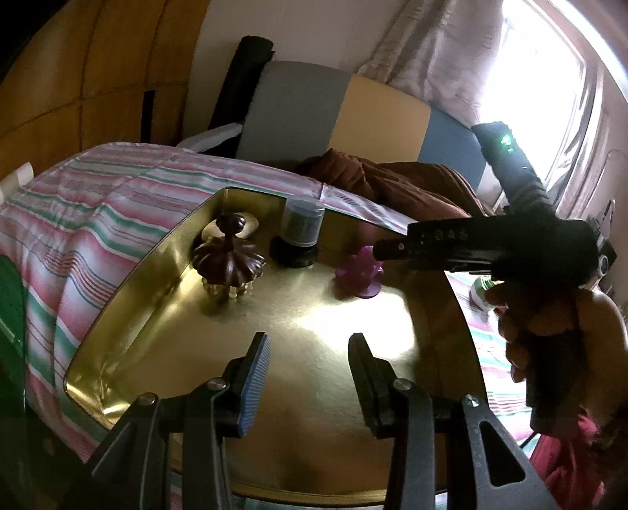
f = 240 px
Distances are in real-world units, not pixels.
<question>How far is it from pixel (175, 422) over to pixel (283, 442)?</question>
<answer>10.4 centimeters</answer>
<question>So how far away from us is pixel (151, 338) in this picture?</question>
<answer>16.0 centimeters</answer>
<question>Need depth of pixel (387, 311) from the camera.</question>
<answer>25.7 centimeters</answer>
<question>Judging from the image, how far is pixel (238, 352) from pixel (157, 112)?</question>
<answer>127.1 centimeters</answer>
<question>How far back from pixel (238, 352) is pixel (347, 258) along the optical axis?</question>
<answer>12.8 centimeters</answer>
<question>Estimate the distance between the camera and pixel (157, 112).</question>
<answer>81.5 centimeters</answer>
